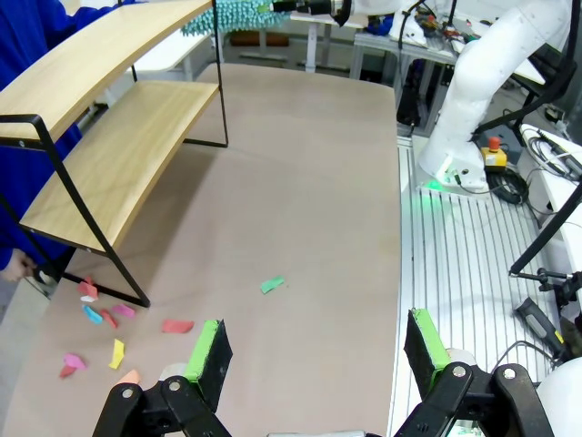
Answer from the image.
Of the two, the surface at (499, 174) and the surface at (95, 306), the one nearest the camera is the surface at (95, 306).
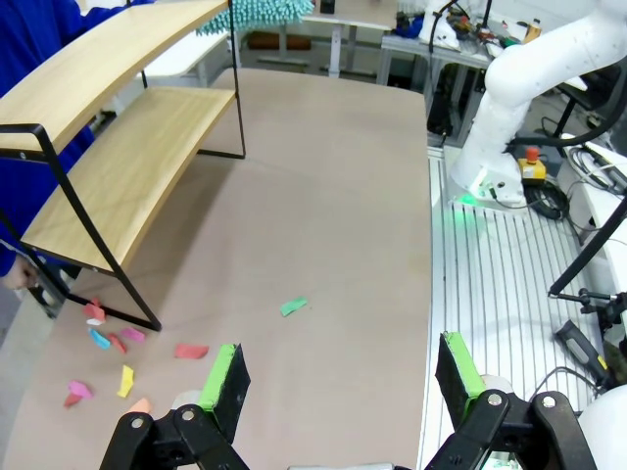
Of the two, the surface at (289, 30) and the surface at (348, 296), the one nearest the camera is the surface at (348, 296).
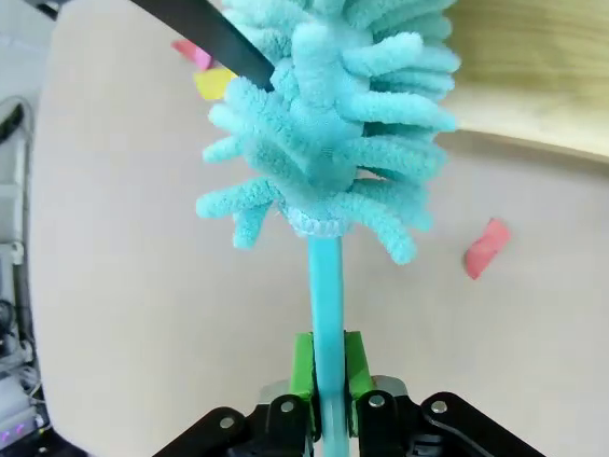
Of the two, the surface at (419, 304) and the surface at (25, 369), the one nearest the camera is the surface at (419, 304).
